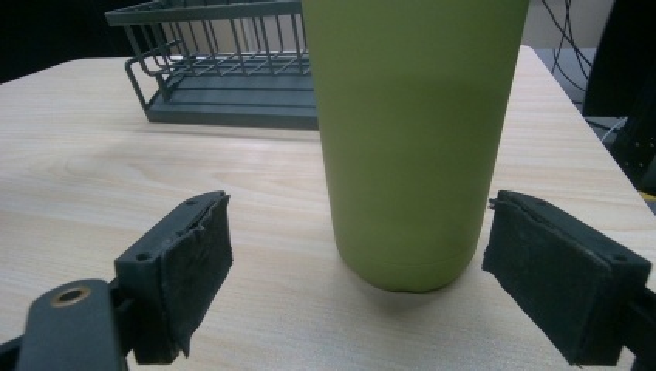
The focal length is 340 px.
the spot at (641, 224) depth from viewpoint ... 18 cm
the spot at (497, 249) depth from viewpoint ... 10 cm
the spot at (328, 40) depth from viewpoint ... 10 cm
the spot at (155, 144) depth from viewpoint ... 31 cm
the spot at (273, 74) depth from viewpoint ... 34 cm
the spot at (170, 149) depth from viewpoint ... 30 cm
